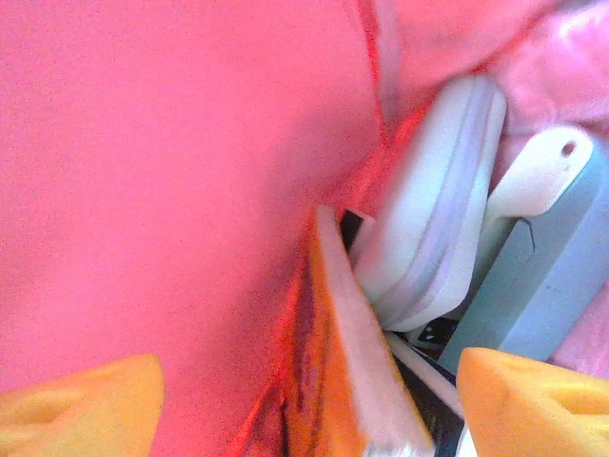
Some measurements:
[request] whats closer to the camera the spot at x=488, y=363 or the spot at x=572, y=437
[reply] the spot at x=572, y=437
[request] Give the 3D distance separating the spot at x=572, y=437 and the spot at x=152, y=401.
[reply] 8.4 centimetres
[request] At what distance from the camera does the spot at x=520, y=366 appear?
[reply] 8.0 centimetres
[request] Give me the direct distance from the spot at x=520, y=366 to the spot at x=488, y=363.
[reply] 0.7 centimetres
[request] What's the distance to the spot at x=116, y=375 from the camera position?
[reply] 7.8 centimetres
